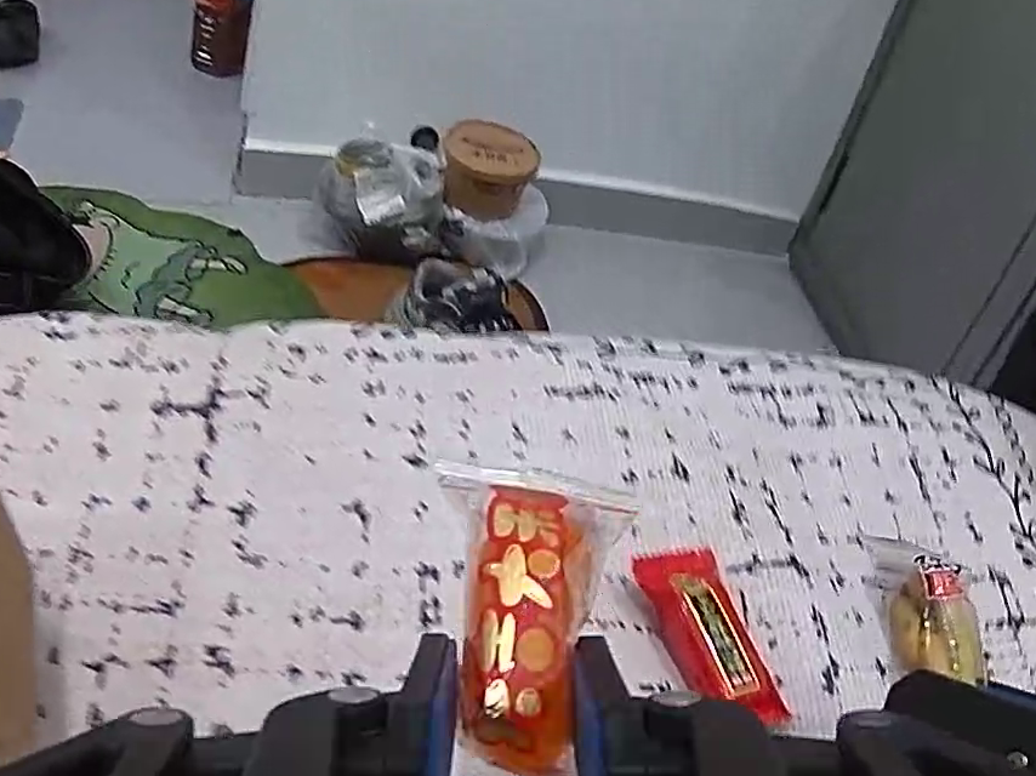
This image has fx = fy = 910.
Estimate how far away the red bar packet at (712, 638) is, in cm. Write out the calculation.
True span ≈ 2.7 cm
Edge pixels: (671, 658), (744, 623)
Span in pixels = √((744 − 671)² + (658 − 623)²) = 81 px
Depth = focal length × true span ÷ span in pixels = 910 × 2.7 ÷ 81 = 30.3 cm
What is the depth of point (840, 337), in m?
1.37
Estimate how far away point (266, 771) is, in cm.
8.3
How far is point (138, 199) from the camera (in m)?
1.22
